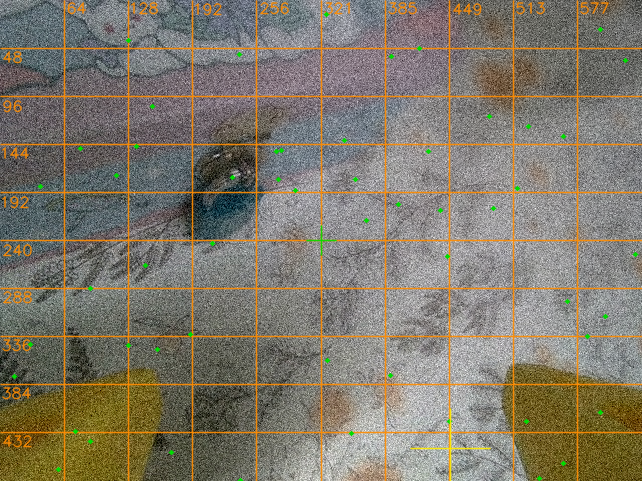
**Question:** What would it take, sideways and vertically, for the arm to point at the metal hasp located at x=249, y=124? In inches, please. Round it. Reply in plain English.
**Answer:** 1 in to the left and 2 in up should do it.

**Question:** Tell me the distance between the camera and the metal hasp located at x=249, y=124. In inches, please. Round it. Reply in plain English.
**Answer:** The depth is 4 in.

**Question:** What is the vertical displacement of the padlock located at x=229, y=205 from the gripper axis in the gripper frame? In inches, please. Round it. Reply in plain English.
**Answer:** That's 1 in up, gripper frame.

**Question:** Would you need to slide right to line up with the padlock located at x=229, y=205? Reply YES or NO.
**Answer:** NO

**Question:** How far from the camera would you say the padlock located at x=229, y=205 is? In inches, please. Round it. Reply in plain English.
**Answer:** The depth is 5 in.

